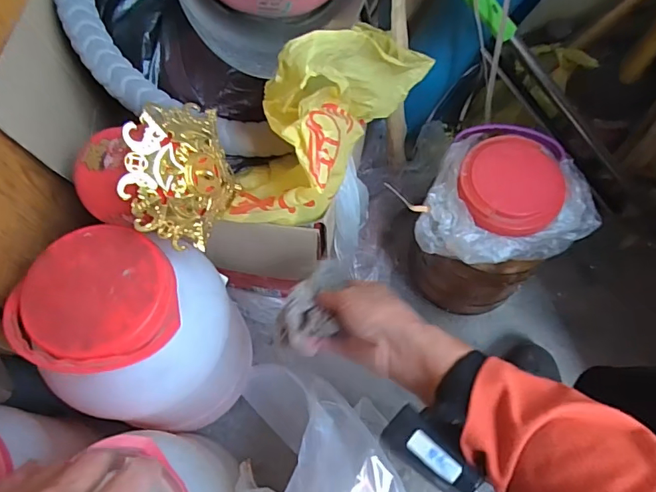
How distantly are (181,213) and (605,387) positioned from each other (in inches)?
18.83

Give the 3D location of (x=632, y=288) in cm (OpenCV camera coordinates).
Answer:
(48.2, 6.8, 76.7)

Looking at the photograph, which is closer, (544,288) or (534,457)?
(534,457)

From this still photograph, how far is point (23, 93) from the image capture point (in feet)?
1.571

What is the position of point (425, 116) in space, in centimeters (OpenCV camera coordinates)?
(17.2, -22.9, 85.3)

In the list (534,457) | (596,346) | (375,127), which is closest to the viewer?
(534,457)

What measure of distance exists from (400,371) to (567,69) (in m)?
0.608

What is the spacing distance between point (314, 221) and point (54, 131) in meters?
0.295

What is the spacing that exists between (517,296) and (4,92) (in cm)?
72.5

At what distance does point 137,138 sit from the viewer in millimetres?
411

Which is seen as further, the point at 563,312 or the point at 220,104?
the point at 563,312

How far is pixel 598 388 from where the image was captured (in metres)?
0.530

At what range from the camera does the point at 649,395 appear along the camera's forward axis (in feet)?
1.595

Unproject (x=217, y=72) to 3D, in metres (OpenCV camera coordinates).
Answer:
(-0.120, -0.188, 0.525)

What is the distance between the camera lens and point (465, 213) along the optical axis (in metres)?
0.553

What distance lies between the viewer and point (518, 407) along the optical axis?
308 mm

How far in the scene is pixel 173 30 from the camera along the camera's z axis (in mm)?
521

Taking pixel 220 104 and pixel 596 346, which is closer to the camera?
pixel 220 104

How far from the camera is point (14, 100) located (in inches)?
18.40

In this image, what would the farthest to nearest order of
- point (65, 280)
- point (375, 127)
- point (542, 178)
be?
point (375, 127) → point (542, 178) → point (65, 280)

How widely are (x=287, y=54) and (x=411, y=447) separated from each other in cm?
29.2

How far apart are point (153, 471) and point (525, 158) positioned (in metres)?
0.489

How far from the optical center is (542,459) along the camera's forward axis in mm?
291
